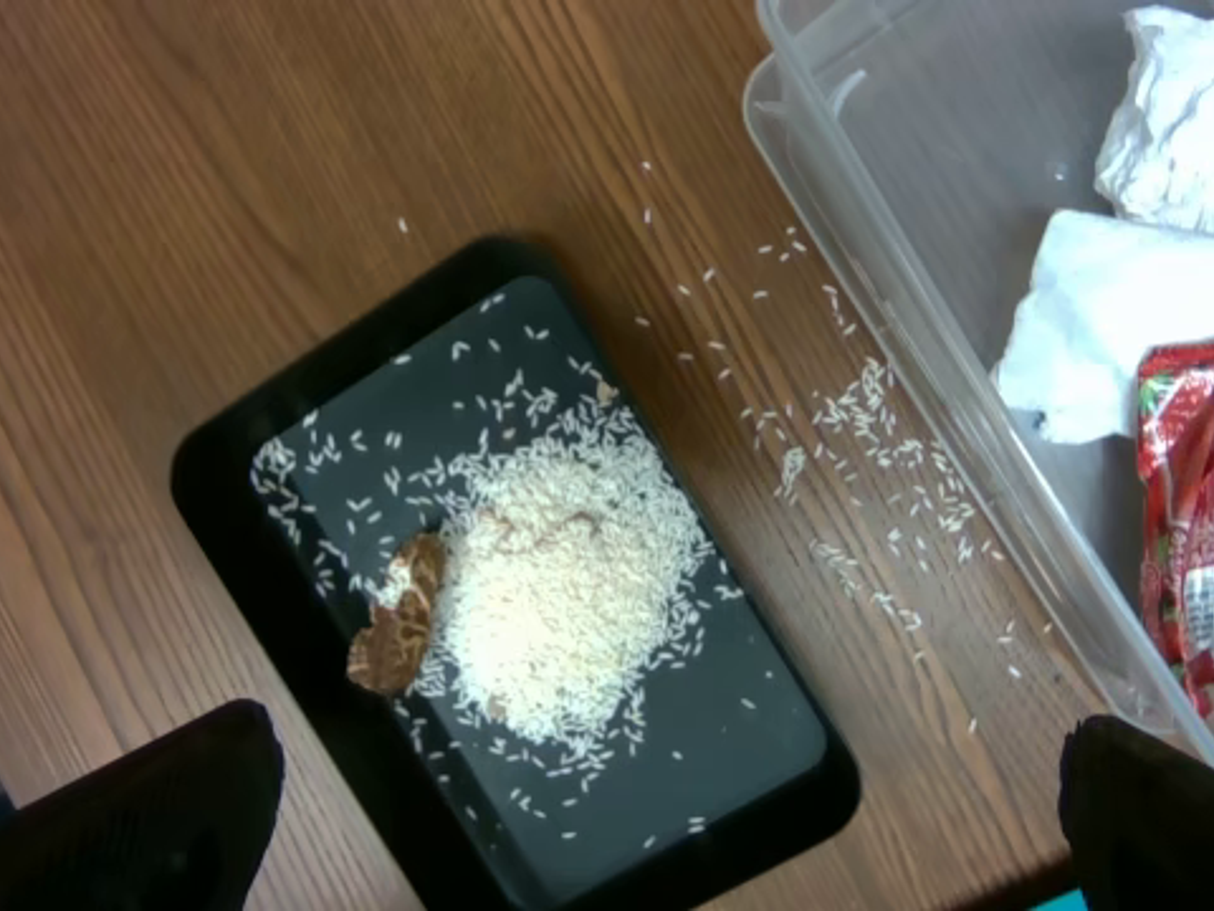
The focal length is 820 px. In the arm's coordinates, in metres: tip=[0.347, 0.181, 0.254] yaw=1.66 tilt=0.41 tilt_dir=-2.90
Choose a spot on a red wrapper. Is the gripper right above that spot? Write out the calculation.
Red wrapper: at (1195, 482)
Going straight down, the gripper lands at: (714, 506)
Error right in the picture: about 0.175 m
Error up in the picture: about 0.016 m
Picture right, in the arm's axes = (cos(yaw), sin(yaw)) = (cos(1.66), sin(1.66)) = (-0.089, 0.996)
Picture up, in the arm's axes = (-sin(yaw), cos(yaw)) = (-0.996, -0.089)
Move = error right * picture right + error up * picture up = 0.175 * (-0.089, 0.996) + 0.016 * (-0.996, -0.089) = (-0.032, 0.173) m
New position = tip + move = (0.347, 0.181) + (-0.032, 0.173) = (0.315, 0.354) m
Length of the move = sqrt((-0.032)^2 + 0.173^2) = 0.176 m
Lined up (within 0.02 m)? 0.176 >= 0.02, so no
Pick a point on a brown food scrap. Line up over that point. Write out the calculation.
Brown food scrap: at (393, 628)
Going straight down, the gripper lands at: (714, 506)
Error right in the picture: about -0.136 m
Error up in the picture: about -0.052 m
Picture right, in the arm's axes = (cos(yaw), sin(yaw)) = (cos(1.66), sin(1.66)) = (-0.089, 0.996)
Picture up, in the arm's axes = (-sin(yaw), cos(yaw)) = (-0.996, -0.089)
Move = error right * picture right + error up * picture up = -0.136 * (-0.089, 0.996) + (-0.052) * (-0.996, -0.089) = (0.064, -0.131) m
New position = tip + move = (0.347, 0.181) + (0.064, -0.131) = (0.411, 0.050) m
Length of the move = sqrt(0.064^2 + (-0.131)^2) = 0.146 m
Lined up before the move (within 0.02 m)? 0.146 >= 0.02, so no
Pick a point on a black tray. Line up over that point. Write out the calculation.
Black tray: at (734, 735)
Going straight down, the gripper lands at: (714, 506)
Error right in the picture: about 0.009 m
Error up in the picture: about -0.100 m
Picture right, in the arm's axes = (cos(yaw), sin(yaw)) = (cos(1.66), sin(1.66)) = (-0.089, 0.996)
Picture up, in the arm's axes = (-sin(yaw), cos(yaw)) = (-0.996, -0.089)
Move = error right * picture right + error up * picture up = 0.009 * (-0.089, 0.996) + (-0.100) * (-0.996, -0.089) = (0.099, 0.018) m
New position = tip + move = (0.347, 0.181) + (0.099, 0.018) = (0.446, 0.199) m
Length of the move = sqrt(0.099^2 + 0.018^2) = 0.101 m
Lined up before the move (within 0.02 m)? 0.101 >= 0.02, so no
